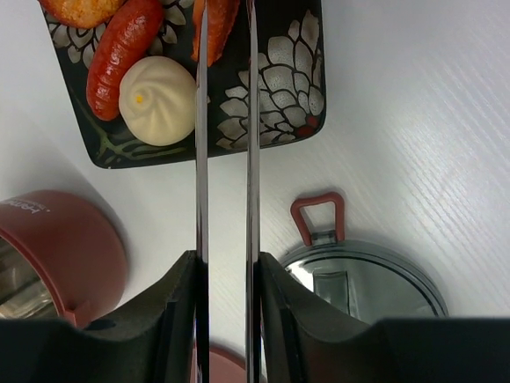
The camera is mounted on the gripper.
What depth does the camera see the food at pixel (x=156, y=99) at in m?
=> Roughly 0.220 m
Do you know how wide the food at pixel (x=156, y=99) is in m?
=> Roughly 0.052 m
How far away from the viewer does the black flowered tray at pixel (x=295, y=88) sit in m?
=> Roughly 0.216 m
